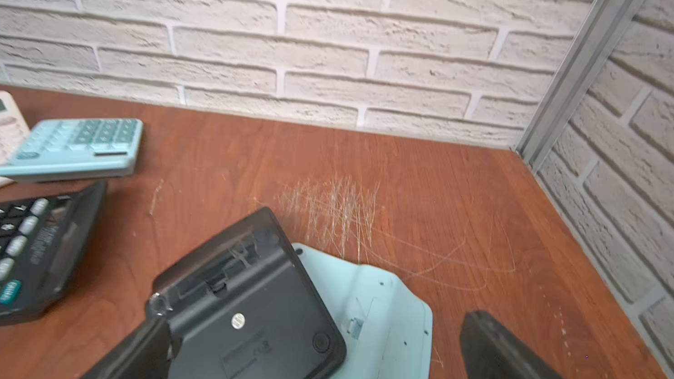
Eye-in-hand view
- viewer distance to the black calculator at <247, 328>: 217 mm
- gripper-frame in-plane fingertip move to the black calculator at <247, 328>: left by 52 mm, down by 111 mm
